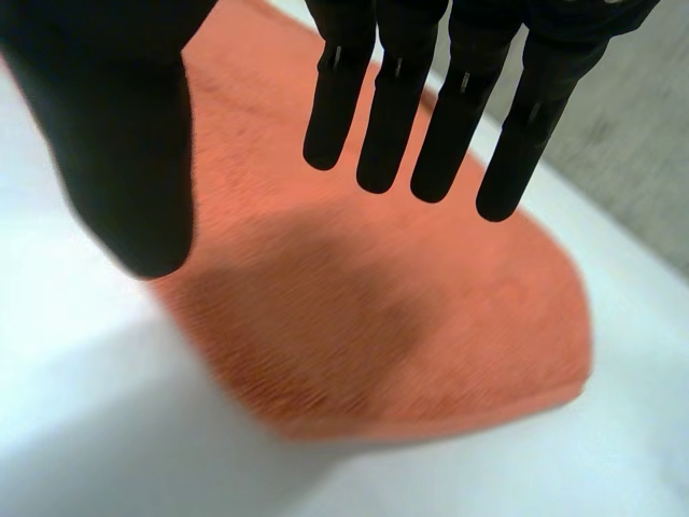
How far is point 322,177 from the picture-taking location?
276 mm

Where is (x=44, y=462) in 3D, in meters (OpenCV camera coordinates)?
(-0.085, 0.060, 0.121)

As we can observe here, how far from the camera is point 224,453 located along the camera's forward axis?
0.460 feet

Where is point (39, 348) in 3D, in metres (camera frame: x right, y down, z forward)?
(-0.101, 0.031, 0.140)

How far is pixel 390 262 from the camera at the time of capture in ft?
0.805

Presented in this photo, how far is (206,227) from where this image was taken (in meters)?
0.207

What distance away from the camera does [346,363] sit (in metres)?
0.185

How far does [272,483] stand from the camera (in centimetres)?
14.0

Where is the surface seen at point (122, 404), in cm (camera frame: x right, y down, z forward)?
(-7.2, 4.9, 13.9)

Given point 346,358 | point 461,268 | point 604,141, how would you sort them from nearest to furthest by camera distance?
point 346,358 → point 461,268 → point 604,141

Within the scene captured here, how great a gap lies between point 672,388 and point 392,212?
0.235 meters

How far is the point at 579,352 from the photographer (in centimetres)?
27.0

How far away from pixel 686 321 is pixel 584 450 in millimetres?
280

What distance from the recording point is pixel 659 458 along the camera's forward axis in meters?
0.237

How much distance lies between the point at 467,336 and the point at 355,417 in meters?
0.090

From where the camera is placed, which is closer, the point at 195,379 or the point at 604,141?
the point at 195,379

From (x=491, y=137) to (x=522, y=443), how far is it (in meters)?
0.431

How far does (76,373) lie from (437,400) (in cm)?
14.3

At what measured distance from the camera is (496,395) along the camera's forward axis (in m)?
0.207

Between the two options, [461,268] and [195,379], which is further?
[461,268]

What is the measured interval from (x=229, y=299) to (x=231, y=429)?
5.5 cm

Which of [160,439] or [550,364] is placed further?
[550,364]

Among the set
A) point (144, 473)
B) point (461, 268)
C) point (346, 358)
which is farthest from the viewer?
point (461, 268)
